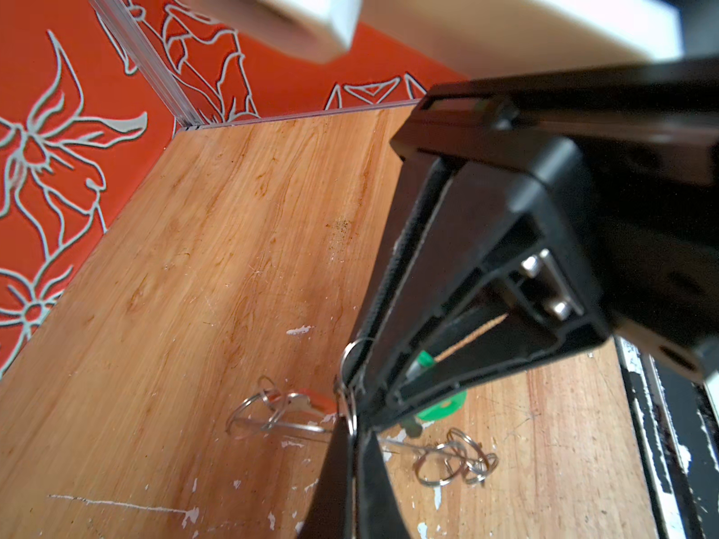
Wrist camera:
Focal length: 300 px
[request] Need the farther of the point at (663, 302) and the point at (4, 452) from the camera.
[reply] point at (4, 452)
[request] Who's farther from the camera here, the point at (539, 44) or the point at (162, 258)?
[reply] point at (162, 258)
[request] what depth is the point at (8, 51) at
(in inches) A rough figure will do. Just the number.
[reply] 16
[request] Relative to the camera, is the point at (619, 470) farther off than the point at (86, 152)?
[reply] no
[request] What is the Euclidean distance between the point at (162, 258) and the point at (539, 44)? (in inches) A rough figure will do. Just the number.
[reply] 20
